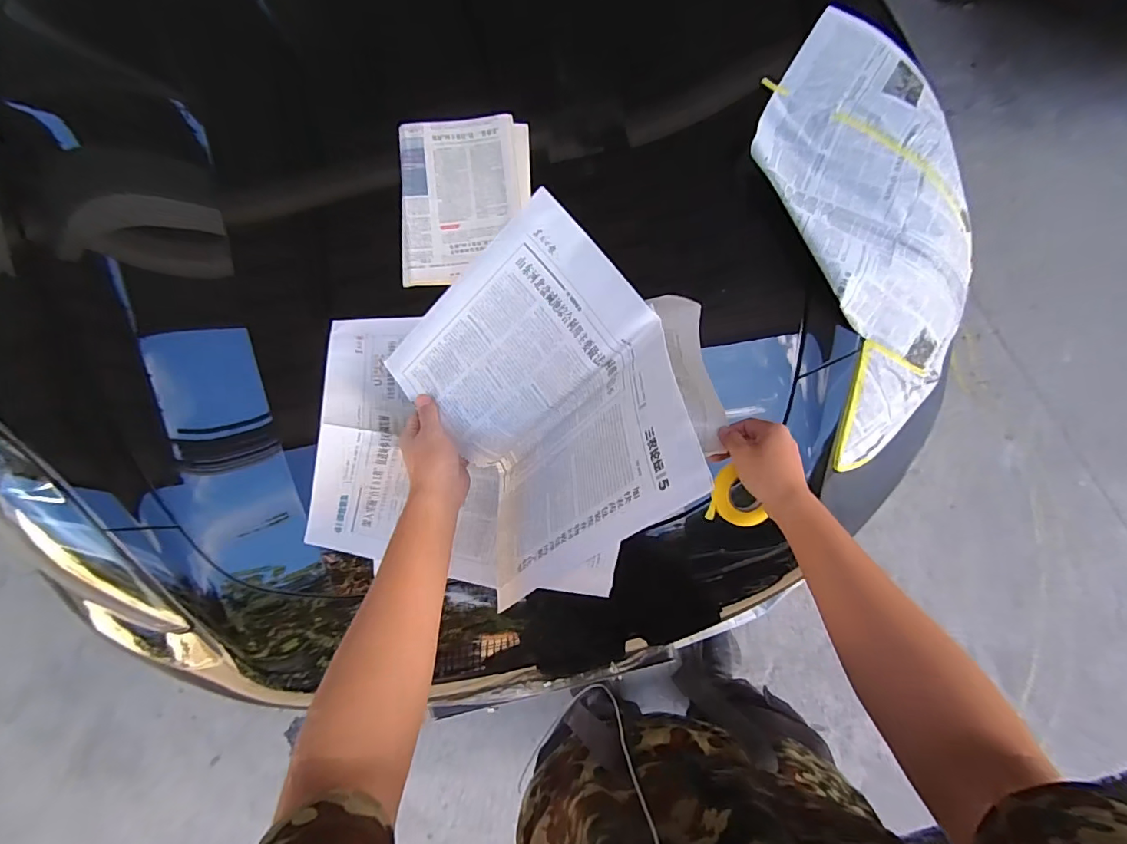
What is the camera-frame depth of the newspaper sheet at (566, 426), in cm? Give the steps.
Edge pixels: (531, 196), (678, 512)
Physical span across the view: about 35.9 cm
Span in pixels = sqrt((678 - 531)^2 + (512 - 196)^2) = 349 px
Focal length: about 480 px
Distance from the camera = focal length * physical span / span in pixels = 480 * 35.9 / 349 = 49.4 cm
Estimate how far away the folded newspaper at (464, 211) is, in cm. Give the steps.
Edge pixels: (447, 121), (447, 286)
Physical span across the view: about 25.8 cm
Span in pixels = 286 - 121 = 165 px
Distance from the camera = focal length * physical span / span in pixels = 480 * 25.8 / 165 = 75.1 cm
